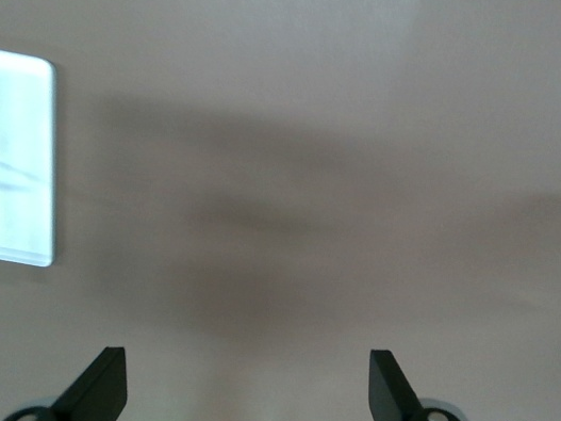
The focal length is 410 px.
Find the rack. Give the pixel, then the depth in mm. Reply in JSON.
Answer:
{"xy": [18, 156], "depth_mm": 440}

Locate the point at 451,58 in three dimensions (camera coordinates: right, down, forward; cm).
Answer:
(16.9, -15.0, 40.3)

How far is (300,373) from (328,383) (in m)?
0.041

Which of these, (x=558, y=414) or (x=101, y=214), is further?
(x=558, y=414)

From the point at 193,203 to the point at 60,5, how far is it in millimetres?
233

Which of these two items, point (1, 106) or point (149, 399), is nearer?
point (1, 106)

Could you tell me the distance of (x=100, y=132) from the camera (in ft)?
1.423

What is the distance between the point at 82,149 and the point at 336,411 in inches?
18.48

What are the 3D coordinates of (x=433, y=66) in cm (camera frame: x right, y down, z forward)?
(15.2, -14.3, 40.7)

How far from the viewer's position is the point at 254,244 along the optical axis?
0.480m

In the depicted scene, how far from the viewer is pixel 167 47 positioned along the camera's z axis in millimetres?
402

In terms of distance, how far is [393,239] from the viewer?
1.563 feet

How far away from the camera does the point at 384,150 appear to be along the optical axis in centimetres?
43.8

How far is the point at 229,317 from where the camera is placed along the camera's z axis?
0.518 metres

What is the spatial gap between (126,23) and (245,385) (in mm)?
459

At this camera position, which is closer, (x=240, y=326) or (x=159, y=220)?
(x=159, y=220)

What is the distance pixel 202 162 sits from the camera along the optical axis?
1.460ft

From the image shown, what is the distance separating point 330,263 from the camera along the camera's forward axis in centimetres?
48.8
